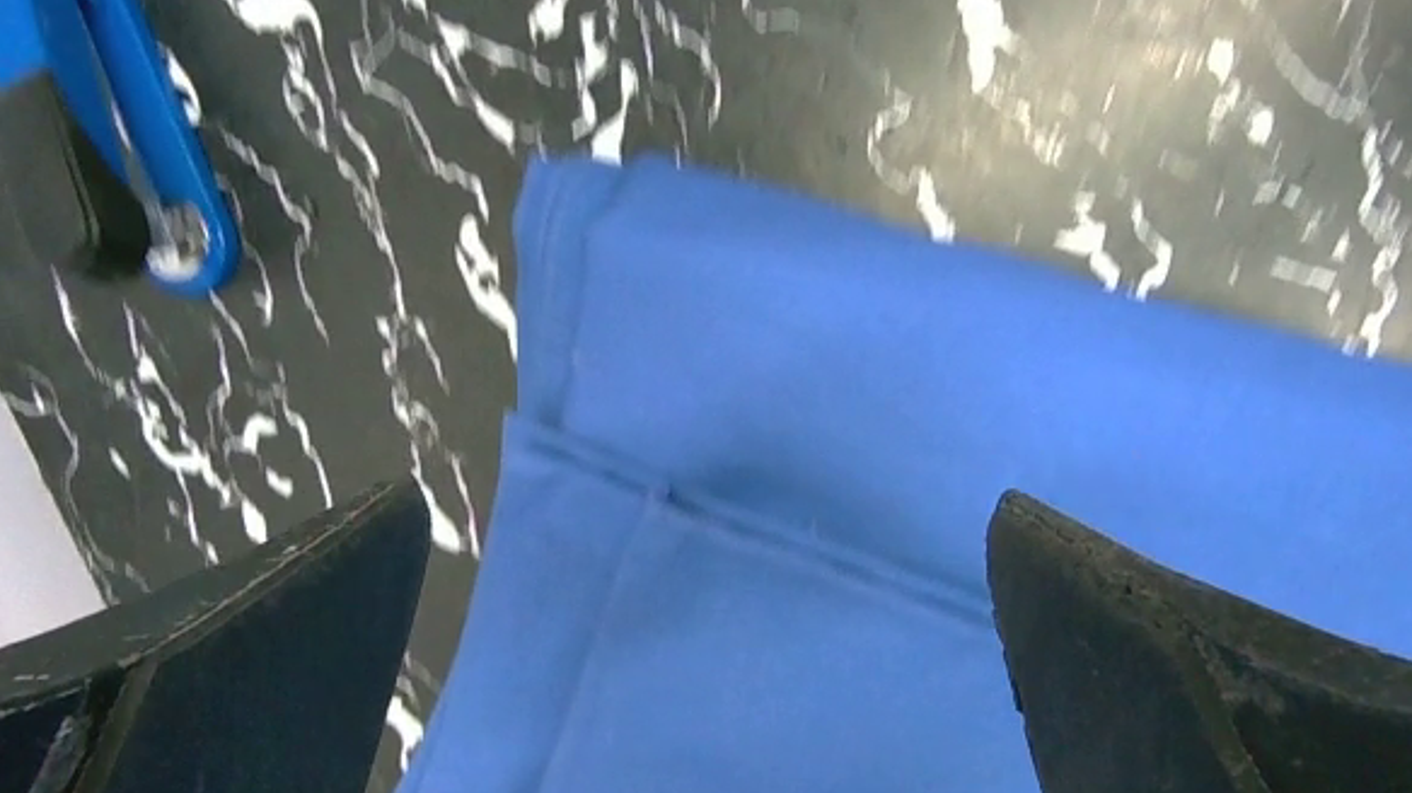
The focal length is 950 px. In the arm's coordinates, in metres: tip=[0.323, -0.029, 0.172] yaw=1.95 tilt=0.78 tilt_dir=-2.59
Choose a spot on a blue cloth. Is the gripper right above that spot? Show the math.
Blue cloth: pixel (726, 726)
Going straight down, the gripper lands at: (769, 419)
Offset right in the image ≈ -0.012 m
Offset up in the image ≈ -0.087 m
Image right, in the arm's axes = (cos(yaw), sin(yaw)) = (cos(1.95), sin(1.95)) = (-0.370, 0.929)
Image up, in the arm's axes = (-sin(yaw), cos(yaw)) = (-0.929, -0.370)
Move = offset right × image right + offset up × image up = -0.012 × (-0.370, 0.929) + (-0.087) × (-0.929, -0.370) = (0.085, 0.021) m
Target = tip + move = (0.323, -0.029) + (0.085, 0.021) = (0.408, -0.008) m
Length of the move = √(0.085² + 0.021²) = 0.088 m
Lined up (within 0.02 m)? 0.088 ≥ 0.02, so no
